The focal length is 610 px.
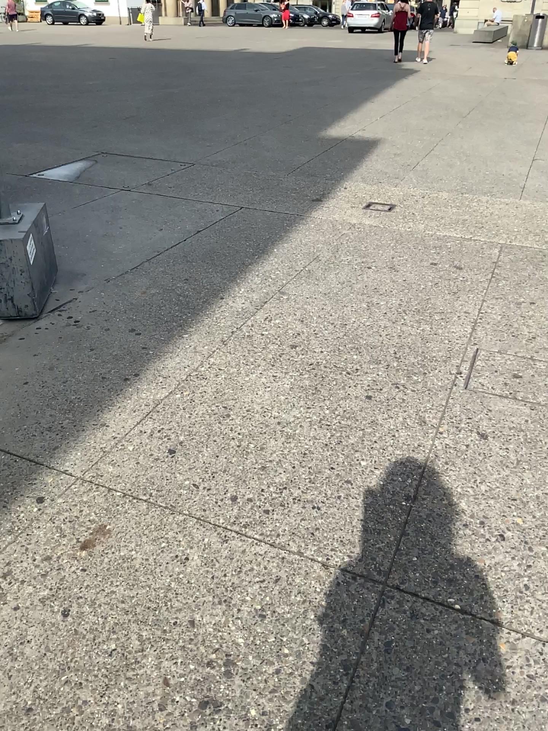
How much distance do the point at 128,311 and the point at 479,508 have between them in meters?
2.14

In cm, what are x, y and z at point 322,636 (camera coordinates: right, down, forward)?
(13, 75, 164)

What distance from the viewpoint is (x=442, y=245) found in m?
4.33

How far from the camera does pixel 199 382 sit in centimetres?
274

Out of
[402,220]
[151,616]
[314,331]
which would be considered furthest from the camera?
[402,220]

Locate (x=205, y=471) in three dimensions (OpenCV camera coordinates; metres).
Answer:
(-0.25, 0.42, 2.23)

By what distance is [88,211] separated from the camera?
4984 mm

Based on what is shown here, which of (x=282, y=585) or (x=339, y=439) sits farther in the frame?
(x=339, y=439)

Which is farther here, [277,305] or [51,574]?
[277,305]

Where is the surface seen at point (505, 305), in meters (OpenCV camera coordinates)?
(1.32, -0.29, 3.44)

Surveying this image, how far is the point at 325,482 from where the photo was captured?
7.16ft

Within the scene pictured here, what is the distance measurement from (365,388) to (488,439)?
0.57 meters

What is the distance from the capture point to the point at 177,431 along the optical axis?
243 cm

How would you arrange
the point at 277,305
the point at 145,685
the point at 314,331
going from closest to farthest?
the point at 145,685
the point at 314,331
the point at 277,305

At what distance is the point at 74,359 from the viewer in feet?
9.54

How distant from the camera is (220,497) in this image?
83.2 inches

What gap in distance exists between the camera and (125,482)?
2.17 metres

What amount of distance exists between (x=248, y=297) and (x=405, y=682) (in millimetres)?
2378

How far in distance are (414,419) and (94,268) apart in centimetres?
238

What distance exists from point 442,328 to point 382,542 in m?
1.58

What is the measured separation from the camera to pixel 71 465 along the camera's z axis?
2244 millimetres

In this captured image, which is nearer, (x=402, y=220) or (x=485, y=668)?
(x=485, y=668)

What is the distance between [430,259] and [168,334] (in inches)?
76.5
